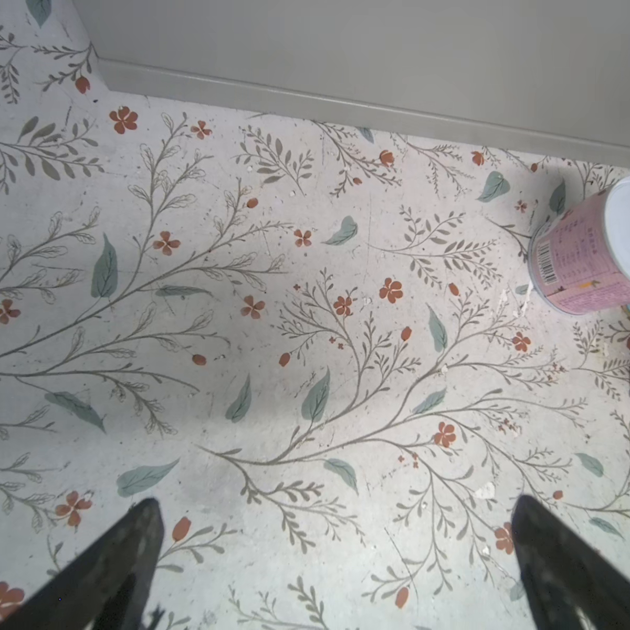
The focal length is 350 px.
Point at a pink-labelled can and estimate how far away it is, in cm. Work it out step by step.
Pixel: (616, 252)
Opposite edges: (599, 193), (623, 304)
Apparent size = √((623 − 599)² + (304 − 193)²) = 114 px
Physical size ≈ 6.9 cm
Depth = focal length × physical size / apparent size = 350 × 6.9 / 114 = 21.2 cm
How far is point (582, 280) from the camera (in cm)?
23.6
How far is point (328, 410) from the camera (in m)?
0.219
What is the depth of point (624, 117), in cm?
25.4
